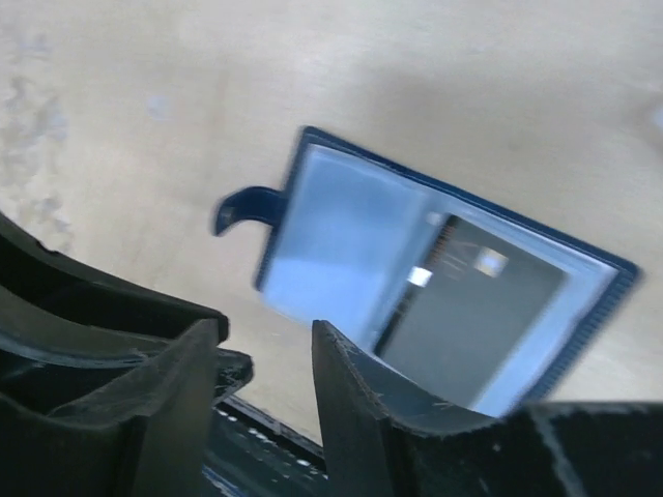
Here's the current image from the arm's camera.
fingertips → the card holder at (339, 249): 9.7 cm
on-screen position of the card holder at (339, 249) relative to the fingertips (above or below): above
